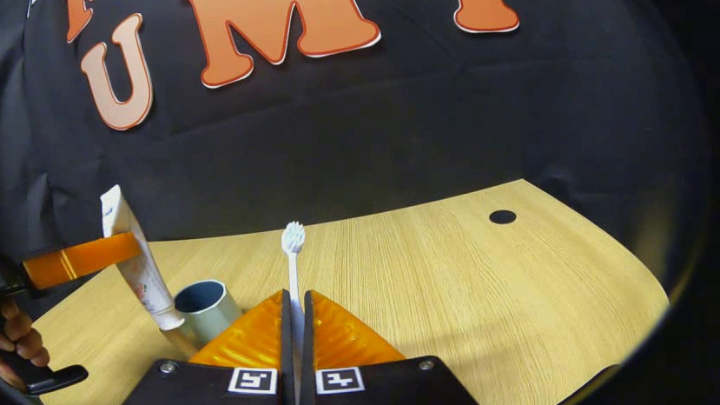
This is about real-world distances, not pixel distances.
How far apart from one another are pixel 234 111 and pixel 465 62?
0.449 meters

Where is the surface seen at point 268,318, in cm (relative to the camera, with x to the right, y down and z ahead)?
(-3.8, 6.2, 11.4)

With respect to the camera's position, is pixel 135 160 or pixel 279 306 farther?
pixel 135 160

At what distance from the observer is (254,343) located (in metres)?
0.092

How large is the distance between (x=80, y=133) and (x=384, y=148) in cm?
78.8

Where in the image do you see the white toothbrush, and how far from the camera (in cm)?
(292, 249), 16.9 cm

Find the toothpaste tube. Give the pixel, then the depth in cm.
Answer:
(135,275), 17.7 cm

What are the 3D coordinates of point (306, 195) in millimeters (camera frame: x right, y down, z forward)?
(-106, -16, 543)

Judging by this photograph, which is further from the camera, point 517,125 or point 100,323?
point 517,125

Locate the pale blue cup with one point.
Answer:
[208,308]

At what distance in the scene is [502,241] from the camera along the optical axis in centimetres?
38.5

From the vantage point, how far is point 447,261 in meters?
0.379

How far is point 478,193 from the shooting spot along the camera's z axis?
0.538 metres

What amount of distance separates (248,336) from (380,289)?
27.4cm

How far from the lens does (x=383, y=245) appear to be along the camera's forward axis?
451 millimetres

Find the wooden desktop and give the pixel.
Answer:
(472, 295)

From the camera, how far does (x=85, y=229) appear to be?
1.759 feet

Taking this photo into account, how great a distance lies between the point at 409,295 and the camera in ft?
1.093

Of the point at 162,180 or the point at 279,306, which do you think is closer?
the point at 279,306

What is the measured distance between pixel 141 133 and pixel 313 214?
17.71 inches

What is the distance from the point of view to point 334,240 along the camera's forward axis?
0.494 metres
